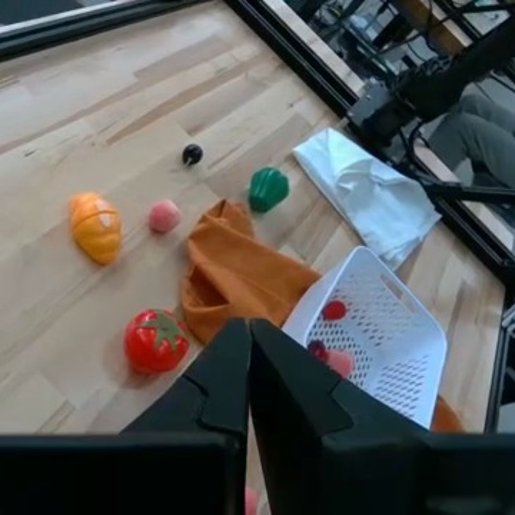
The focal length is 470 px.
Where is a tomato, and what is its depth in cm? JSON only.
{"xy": [156, 341], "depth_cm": 37.5}
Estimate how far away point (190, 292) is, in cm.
46.1
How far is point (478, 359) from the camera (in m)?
0.68
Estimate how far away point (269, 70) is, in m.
0.78
